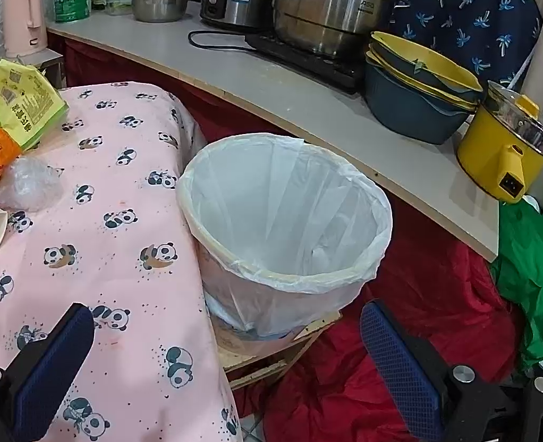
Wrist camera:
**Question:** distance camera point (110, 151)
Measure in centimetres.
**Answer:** Somewhere near 39.6 centimetres.

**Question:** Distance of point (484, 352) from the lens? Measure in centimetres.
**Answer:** About 55.8 centimetres from the camera.

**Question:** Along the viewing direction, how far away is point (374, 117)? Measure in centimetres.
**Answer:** The camera is 57.6 centimetres from point (374, 117).

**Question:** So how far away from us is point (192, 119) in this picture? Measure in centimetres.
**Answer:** Somewhere near 62.9 centimetres.

